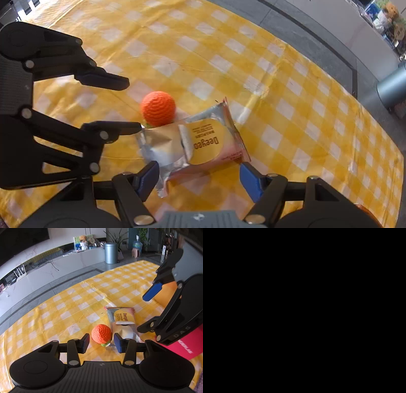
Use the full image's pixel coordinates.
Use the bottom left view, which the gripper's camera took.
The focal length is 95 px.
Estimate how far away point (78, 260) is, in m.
1.366
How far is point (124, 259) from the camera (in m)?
1.726
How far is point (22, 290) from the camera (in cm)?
103.8
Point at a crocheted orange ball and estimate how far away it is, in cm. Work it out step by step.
Location: (101, 333)
Edges: (93, 328), (111, 340)
Apparent size = √((111 − 93)² + (340 − 328)²) = 22 px
Actual size ≈ 4.4 cm
Depth = focal length × actual size ÷ apparent size = 95 × 4.4 ÷ 22 = 19.0 cm
